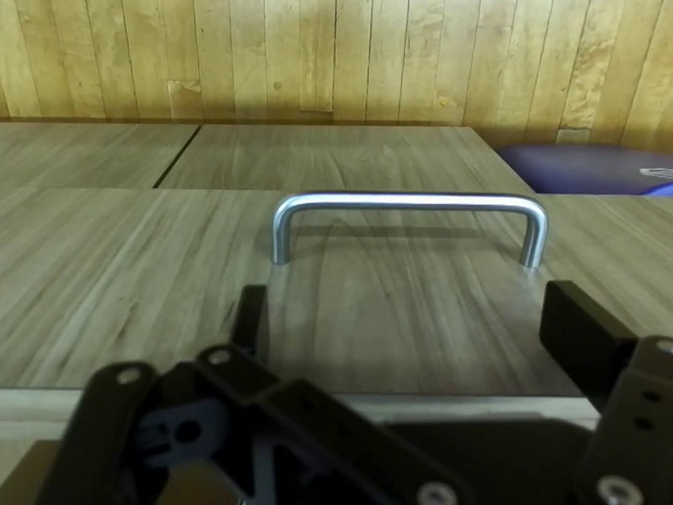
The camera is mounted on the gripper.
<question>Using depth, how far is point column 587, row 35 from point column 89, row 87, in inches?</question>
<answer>They're about 33.3 inches apart.</answer>
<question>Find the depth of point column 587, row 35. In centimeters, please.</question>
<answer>Point column 587, row 35 sits about 87.2 centimeters away.</answer>
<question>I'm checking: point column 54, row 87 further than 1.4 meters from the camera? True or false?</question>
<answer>False.</answer>
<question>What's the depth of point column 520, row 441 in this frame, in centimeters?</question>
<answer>Point column 520, row 441 sits about 9.4 centimeters away.</answer>
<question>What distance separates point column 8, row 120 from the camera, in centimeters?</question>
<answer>Depth: 89.8 centimeters.</answer>
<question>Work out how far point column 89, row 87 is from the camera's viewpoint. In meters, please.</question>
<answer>Roughly 0.874 meters from the viewpoint.</answer>
